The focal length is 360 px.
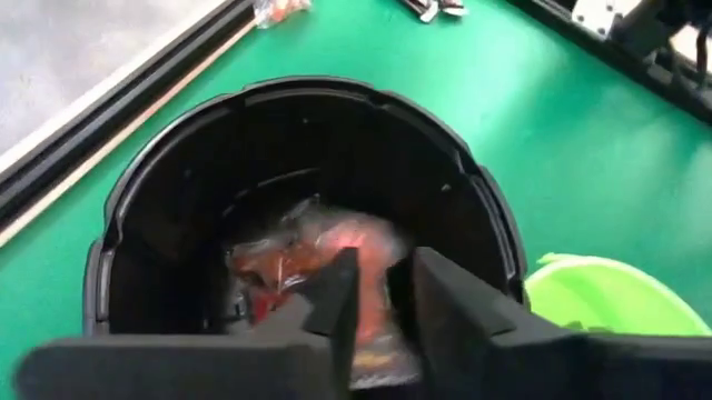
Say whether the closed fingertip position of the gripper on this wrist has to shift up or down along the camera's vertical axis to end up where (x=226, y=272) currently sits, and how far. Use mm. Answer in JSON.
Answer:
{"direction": "down", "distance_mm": 28}

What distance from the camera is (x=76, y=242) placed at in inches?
9.75

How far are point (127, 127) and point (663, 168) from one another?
1.781ft

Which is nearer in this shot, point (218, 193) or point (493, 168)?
point (218, 193)

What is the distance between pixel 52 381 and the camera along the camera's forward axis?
3.6cm

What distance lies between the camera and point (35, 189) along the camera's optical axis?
251mm

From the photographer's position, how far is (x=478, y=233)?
0.18 m

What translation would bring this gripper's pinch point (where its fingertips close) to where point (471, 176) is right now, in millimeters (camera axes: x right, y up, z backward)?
(47, 33, -72)

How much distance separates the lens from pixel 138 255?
15.0 cm

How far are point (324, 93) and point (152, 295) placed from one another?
0.410 ft

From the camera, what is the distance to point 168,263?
0.18 m

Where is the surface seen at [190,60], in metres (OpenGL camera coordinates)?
(-0.148, 0.126, -0.316)

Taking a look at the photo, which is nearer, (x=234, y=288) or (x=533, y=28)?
(x=234, y=288)

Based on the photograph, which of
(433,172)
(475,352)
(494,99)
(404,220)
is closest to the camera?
(475,352)

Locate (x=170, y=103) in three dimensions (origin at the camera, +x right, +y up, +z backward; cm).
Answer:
(-15.8, 8.4, -30.1)

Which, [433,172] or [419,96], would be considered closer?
[433,172]

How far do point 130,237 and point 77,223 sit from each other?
0.15 meters

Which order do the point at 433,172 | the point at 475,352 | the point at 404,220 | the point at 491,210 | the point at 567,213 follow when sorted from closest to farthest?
1. the point at 475,352
2. the point at 491,210
3. the point at 433,172
4. the point at 404,220
5. the point at 567,213

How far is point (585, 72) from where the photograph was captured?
0.44 m

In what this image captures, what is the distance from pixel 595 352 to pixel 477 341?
0.093 feet

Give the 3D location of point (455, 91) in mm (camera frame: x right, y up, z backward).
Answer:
(102, 118, -379)

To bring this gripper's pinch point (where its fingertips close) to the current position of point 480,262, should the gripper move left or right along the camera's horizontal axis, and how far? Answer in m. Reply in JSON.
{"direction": "right", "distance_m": 0.052}

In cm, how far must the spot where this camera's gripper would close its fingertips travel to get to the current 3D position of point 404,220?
13.3

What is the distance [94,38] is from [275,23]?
1.34 meters

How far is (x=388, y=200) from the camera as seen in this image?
0.24 metres

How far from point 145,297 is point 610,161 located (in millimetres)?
444

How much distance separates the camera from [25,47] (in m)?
1.22
